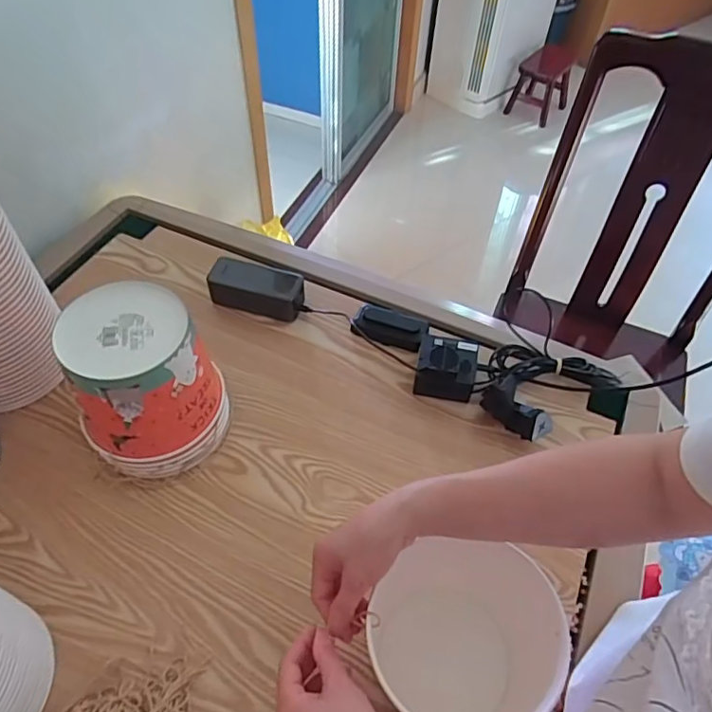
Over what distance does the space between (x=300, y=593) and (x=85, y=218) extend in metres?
0.773

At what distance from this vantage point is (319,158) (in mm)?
2450

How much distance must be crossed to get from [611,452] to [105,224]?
875 mm

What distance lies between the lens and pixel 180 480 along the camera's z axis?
26.37 inches

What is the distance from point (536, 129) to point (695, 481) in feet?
8.456

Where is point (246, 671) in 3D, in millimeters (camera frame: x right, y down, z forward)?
(-107, 307, 548)

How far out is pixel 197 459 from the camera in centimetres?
67.9

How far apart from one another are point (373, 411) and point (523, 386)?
20.9cm

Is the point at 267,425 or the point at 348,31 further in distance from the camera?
the point at 348,31

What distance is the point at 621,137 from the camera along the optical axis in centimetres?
256.7

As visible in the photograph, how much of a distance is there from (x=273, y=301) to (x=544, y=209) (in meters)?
0.702

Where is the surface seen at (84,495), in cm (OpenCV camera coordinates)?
(-30.9, 16.0, 65.6)

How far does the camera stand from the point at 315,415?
2.403 ft

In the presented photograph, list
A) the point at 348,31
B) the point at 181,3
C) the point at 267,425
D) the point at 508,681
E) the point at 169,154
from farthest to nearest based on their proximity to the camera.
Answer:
the point at 348,31 > the point at 169,154 > the point at 181,3 > the point at 267,425 > the point at 508,681

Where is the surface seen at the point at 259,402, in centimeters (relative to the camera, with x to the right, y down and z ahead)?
(-12.5, 6.1, 74.4)

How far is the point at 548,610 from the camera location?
1.894ft

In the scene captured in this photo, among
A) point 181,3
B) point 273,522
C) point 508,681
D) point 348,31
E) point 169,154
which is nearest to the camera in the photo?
point 508,681

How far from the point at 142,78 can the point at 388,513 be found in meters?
1.287

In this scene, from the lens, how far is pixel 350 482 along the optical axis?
0.679 m

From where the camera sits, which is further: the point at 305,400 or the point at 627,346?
the point at 627,346

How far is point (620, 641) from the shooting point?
1.721 ft

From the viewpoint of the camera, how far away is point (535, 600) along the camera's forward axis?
583mm
